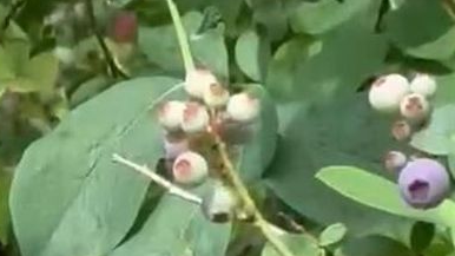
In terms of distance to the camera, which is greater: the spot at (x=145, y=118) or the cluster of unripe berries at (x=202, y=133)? The spot at (x=145, y=118).
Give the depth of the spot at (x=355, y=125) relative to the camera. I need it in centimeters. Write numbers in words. Sixty-five centimetres.
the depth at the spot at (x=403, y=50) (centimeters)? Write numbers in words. Sixty-eight centimetres.
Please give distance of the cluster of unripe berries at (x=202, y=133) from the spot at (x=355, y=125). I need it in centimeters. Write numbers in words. Eleven centimetres.
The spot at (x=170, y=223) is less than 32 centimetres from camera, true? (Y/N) N.
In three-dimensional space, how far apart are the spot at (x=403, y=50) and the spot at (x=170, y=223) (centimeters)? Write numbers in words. Ten centimetres.
